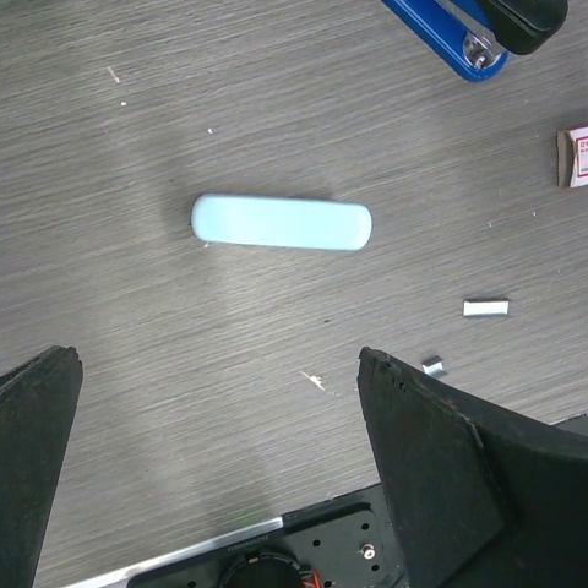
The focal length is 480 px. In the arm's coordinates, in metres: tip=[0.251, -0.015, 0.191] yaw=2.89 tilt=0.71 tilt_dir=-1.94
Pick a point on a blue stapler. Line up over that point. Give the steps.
Blue stapler: pixel (473, 33)
Spot straight below the gripper: (191, 279)
Offset right in the picture ≈ 0.174 m
Offset up in the picture ≈ 0.154 m
Picture right, in the arm's axes = (cos(yaw), sin(yaw)) = (cos(2.89), sin(2.89)) = (-0.969, 0.249)
Picture up, in the arm's axes = (-sin(yaw), cos(yaw)) = (-0.249, -0.969)
Move = offset right * picture right + offset up * picture up = 0.174 * (-0.969, 0.249) + 0.154 * (-0.249, -0.969) = (-0.207, -0.106) m
Target = tip + move = (0.251, -0.015) + (-0.207, -0.106) = (0.044, -0.121) m
Distance to move = sqrt((-0.207)^2 + (-0.106)^2) = 0.233 m
Lined up to begin with (within 0.02 m)? 0.233 >= 0.02, so no
